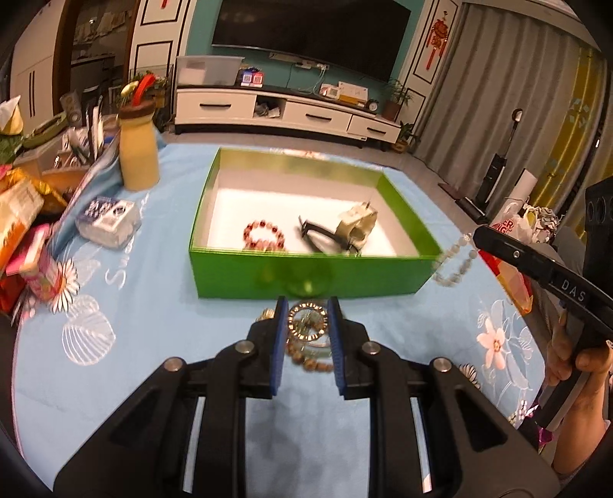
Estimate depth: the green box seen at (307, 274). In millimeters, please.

215

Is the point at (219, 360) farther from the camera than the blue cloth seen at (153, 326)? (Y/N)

N.

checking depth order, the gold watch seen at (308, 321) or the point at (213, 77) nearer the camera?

gold watch seen at (308, 321)

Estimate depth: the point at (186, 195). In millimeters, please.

328

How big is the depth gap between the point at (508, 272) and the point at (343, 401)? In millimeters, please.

487

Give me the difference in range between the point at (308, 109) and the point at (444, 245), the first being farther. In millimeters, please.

1283

